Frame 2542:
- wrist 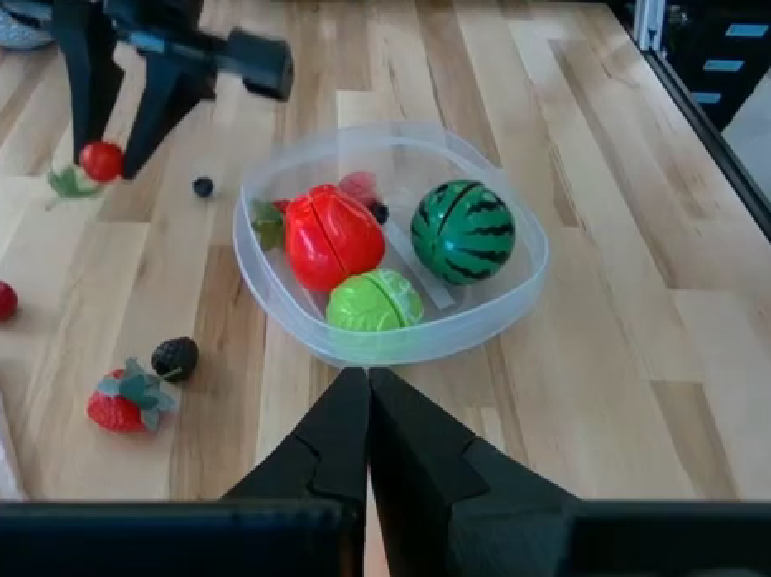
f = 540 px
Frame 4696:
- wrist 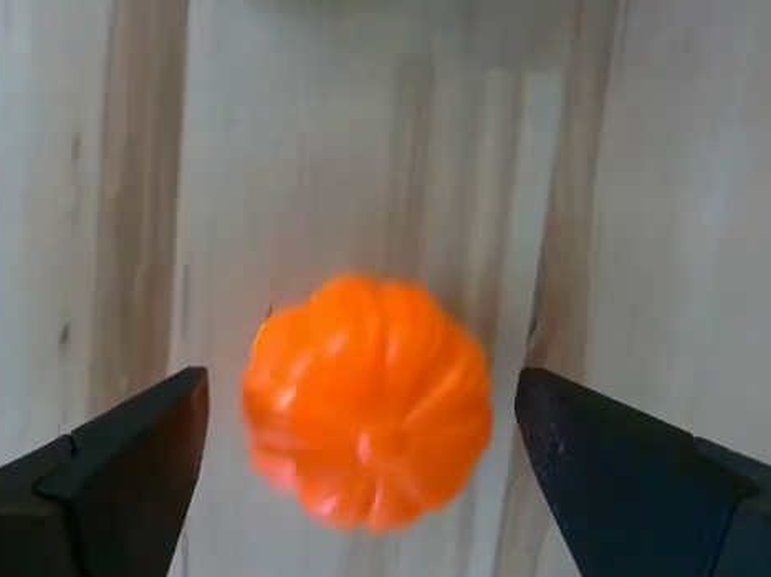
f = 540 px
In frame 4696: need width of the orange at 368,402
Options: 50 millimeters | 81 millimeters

50 millimeters

